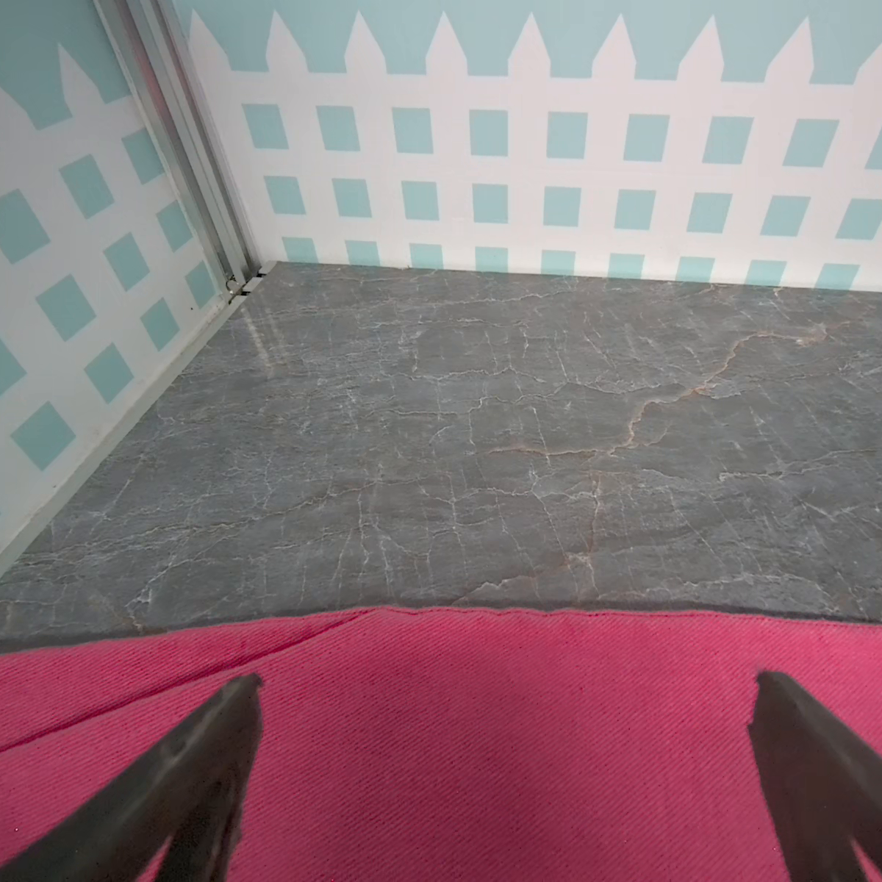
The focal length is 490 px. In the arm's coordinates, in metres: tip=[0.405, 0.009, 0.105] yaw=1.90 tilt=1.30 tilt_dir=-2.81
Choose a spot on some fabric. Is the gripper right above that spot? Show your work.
Fabric: pixel (477, 742)
Spot straight below the gripper: (511, 829)
Gap right in the image ≈ -0.012 m
Gap up in the image ≈ 0.023 m
Image right, in the arm's axes = (cos(yaw), sin(yaw)) = (cos(1.90), sin(1.90)) = (-0.323, 0.946)
Image up, in the arm's axes = (-sin(yaw), cos(yaw)) = (-0.946, -0.323)
Move = gap right × image right + gap up × image up = -0.012 × (-0.323, 0.946) + 0.023 × (-0.946, -0.323) = (-0.018, -0.019) m
Target = tip + move = (0.405, 0.009) + (-0.018, -0.019) = (0.387, -0.010) m
Length of the move = √((-0.018)² + (-0.019)²) = 0.026 m
Lined up (within 0.02 m)? 0.026 ≥ 0.02, so no
